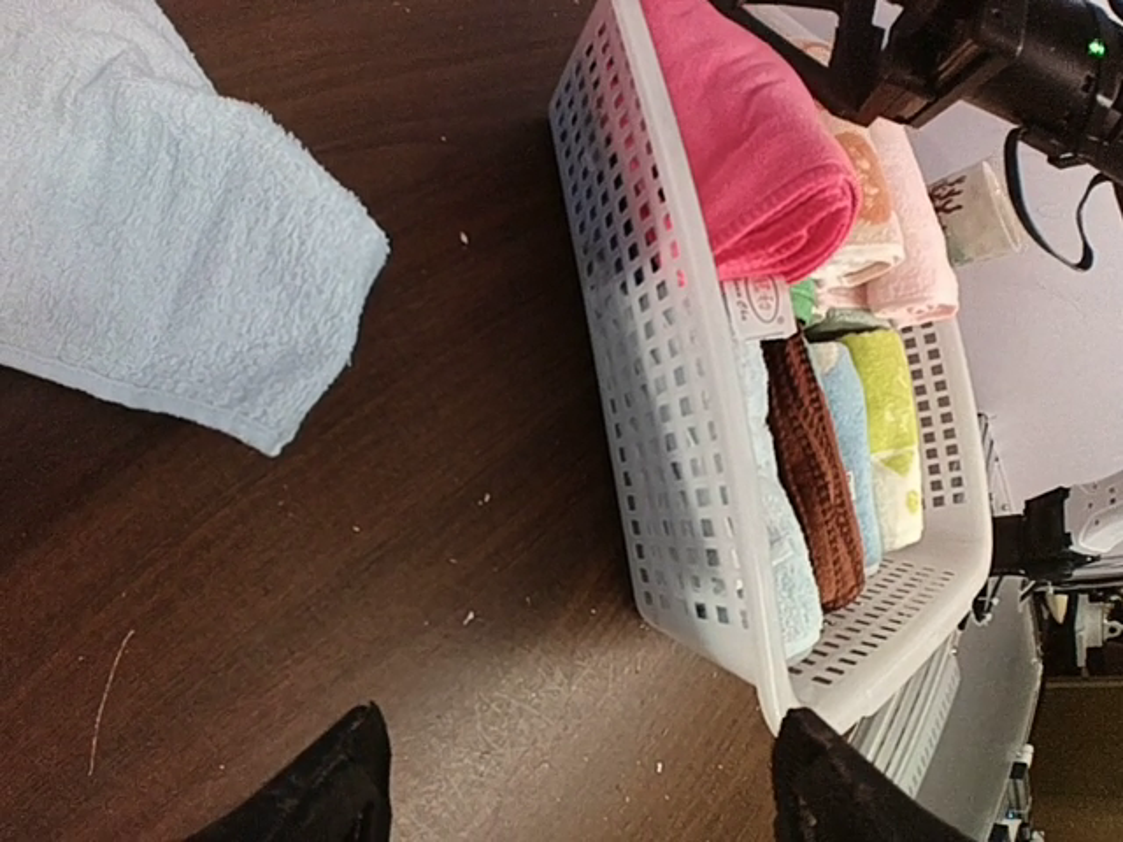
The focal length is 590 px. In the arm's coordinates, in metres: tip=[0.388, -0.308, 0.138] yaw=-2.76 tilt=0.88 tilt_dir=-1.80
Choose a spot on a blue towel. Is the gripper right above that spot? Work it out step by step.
Blue towel: at (839, 381)
Going straight down, the gripper lands at: (379, 660)
Error right in the image ≈ 0.211 m
Error up in the image ≈ 0.134 m
Image right, in the arm's axes = (cos(yaw), sin(yaw)) = (cos(-2.76), sin(-2.76)) = (-0.928, -0.372)
Image up, in the arm's axes = (-sin(yaw), cos(yaw)) = (0.372, -0.928)
Move = error right * image right + error up * image up = 0.211 * (-0.928, -0.372) + 0.134 * (0.372, -0.928) = (-0.146, -0.203) m
Goal = tip + move = (0.388, -0.308) + (-0.146, -0.203) = (0.242, -0.511) m
Distance to move = sqrt((-0.146)^2 + (-0.203)^2) = 0.250 m
Lined up (within 0.02 m)? 0.250 >= 0.02, so no
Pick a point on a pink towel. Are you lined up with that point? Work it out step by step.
Pink towel: at (774, 176)
Going straight down, the gripper lands at: (379, 660)
Error right in the image ≈ 0.074 m
Error up in the image ≈ 0.155 m
Image right, in the arm's axes = (cos(yaw), sin(yaw)) = (cos(-2.76), sin(-2.76)) = (-0.928, -0.372)
Image up, in the arm's axes = (-sin(yaw), cos(yaw)) = (0.372, -0.928)
Move = error right * image right + error up * image up = 0.074 * (-0.928, -0.372) + 0.155 * (0.372, -0.928) = (-0.011, -0.171) m
Goal = tip + move = (0.388, -0.308) + (-0.011, -0.171) = (0.377, -0.479) m
Distance to move = sqrt((-0.011)^2 + (-0.171)^2) = 0.171 m
Lined up (within 0.02 m)? 0.171 >= 0.02, so no
